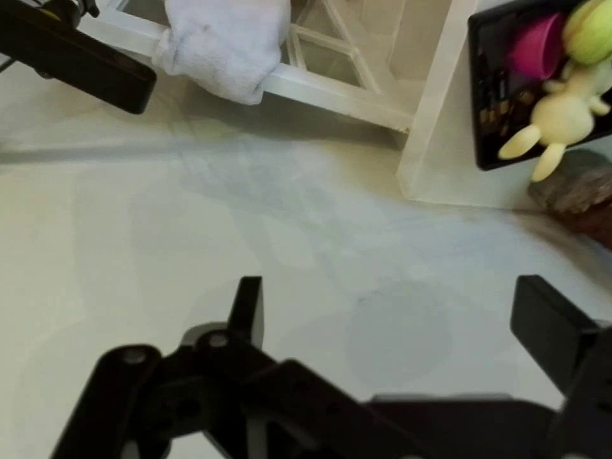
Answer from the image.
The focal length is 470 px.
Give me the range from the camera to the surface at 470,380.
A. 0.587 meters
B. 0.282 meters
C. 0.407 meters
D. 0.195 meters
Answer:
C. 0.407 meters
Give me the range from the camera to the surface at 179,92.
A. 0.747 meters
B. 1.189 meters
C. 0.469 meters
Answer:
A. 0.747 meters
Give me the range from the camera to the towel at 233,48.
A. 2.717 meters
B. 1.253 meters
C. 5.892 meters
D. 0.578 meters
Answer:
D. 0.578 meters
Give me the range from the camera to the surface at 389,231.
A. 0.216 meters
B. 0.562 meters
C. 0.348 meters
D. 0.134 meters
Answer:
B. 0.562 meters
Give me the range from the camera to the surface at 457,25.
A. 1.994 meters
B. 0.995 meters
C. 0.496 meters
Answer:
C. 0.496 meters
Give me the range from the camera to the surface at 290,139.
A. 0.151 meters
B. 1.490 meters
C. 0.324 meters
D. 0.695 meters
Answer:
D. 0.695 meters
